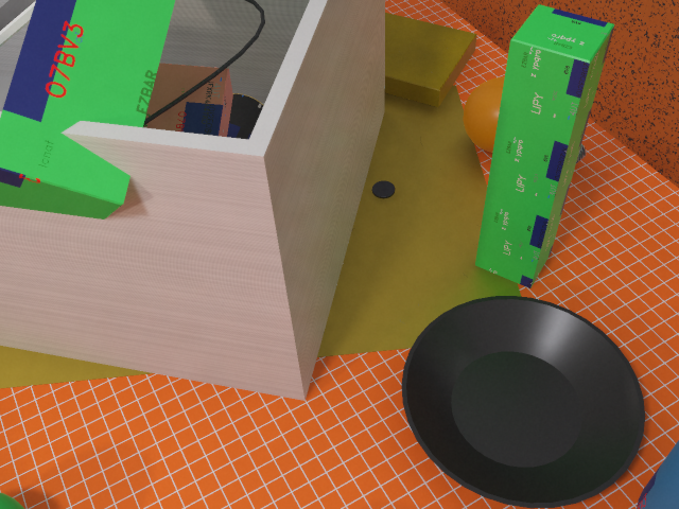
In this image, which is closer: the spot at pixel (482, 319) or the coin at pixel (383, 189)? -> In the depth comparison of the spot at pixel (482, 319) and the coin at pixel (383, 189), the closer one is the spot at pixel (482, 319).
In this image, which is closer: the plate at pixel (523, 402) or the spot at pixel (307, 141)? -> In the depth comparison of the plate at pixel (523, 402) and the spot at pixel (307, 141), the closer one is the spot at pixel (307, 141).
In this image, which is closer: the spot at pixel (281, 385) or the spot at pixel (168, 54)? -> In the depth comparison of the spot at pixel (281, 385) and the spot at pixel (168, 54), the closer one is the spot at pixel (281, 385).
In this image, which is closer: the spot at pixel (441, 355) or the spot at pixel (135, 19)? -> In the depth comparison of the spot at pixel (441, 355) and the spot at pixel (135, 19), the closer one is the spot at pixel (135, 19).
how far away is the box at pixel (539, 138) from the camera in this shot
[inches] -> The distance from the camera to the box at pixel (539, 138) is 17.0 in.
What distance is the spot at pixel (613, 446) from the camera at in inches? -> From where the picture was taken, the spot at pixel (613, 446) is about 17.2 in away.
